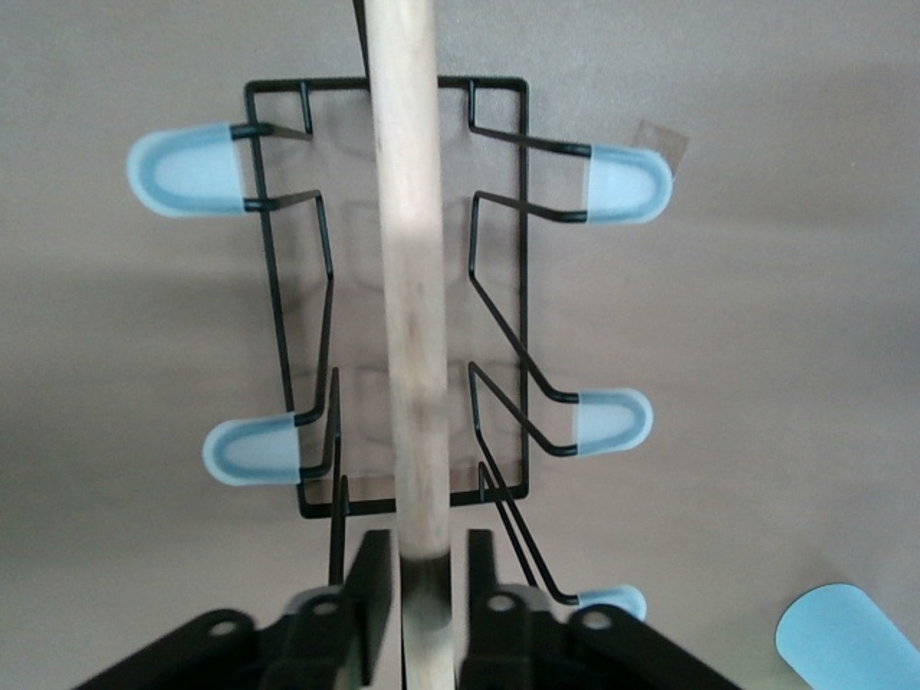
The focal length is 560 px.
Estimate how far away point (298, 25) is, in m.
0.26
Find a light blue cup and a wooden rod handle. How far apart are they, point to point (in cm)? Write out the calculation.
Light blue cup: pixel (848, 641), depth ~ 36.8 cm
Wooden rod handle: pixel (410, 288), depth ~ 11.9 cm
Gap in the image plane ~ 33.8 cm
Depth gap = 36.8 - 11.9 = 24.9 cm
Distance = sqrt(gap in the image plane**2 + depth gap**2) = sqrt(33.8**2 + 24.9**2) = 42.0 cm
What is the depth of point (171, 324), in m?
0.29
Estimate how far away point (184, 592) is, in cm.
33.3
